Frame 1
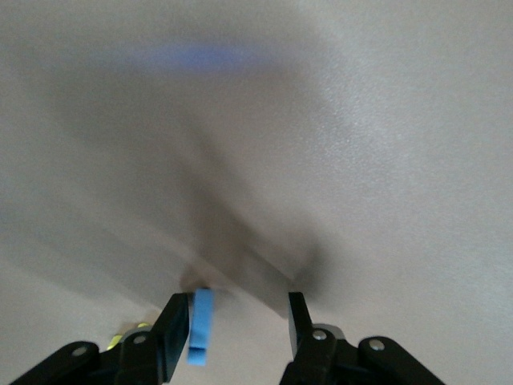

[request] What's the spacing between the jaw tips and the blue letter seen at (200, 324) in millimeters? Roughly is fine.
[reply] 26
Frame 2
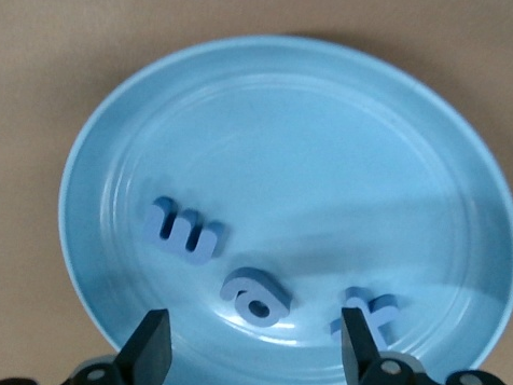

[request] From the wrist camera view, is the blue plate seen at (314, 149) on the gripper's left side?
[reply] no
